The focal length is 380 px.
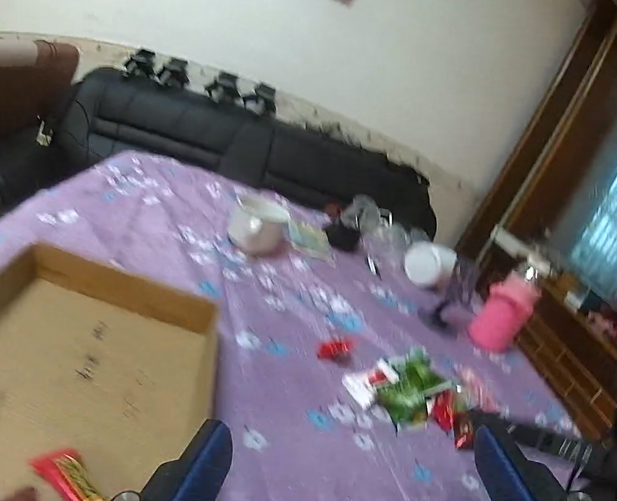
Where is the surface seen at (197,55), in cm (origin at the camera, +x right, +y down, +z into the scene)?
(-53.8, -94.5, 157.5)

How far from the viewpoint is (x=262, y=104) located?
1621 millimetres

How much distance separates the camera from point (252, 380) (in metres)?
0.319

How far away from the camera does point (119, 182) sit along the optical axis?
579 millimetres

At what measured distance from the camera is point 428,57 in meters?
1.702

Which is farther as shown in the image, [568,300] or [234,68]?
[234,68]

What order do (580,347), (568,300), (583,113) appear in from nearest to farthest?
(580,347) < (568,300) < (583,113)

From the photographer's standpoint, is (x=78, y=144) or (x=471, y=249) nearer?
(x=78, y=144)

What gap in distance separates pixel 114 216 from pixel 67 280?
0.180 m

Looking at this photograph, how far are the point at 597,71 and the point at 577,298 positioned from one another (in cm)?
113.3

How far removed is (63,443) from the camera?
17.9 cm

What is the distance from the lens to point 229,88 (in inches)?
62.16

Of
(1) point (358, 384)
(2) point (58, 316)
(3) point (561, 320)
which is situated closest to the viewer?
(2) point (58, 316)

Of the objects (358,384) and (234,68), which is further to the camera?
(234,68)

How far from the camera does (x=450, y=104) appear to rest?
5.947ft

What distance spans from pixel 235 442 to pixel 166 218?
37.1 centimetres

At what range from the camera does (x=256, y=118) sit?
5.248 feet

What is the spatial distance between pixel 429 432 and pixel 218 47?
178.8cm

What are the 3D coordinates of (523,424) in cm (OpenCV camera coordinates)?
(13.5, 10.6, 19.0)

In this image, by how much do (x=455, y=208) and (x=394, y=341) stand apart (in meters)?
1.753

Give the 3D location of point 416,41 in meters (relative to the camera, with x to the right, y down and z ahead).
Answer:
(0.501, -1.094, 1.664)

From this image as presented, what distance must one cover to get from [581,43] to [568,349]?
160.4 cm

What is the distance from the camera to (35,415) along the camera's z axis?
18.6cm
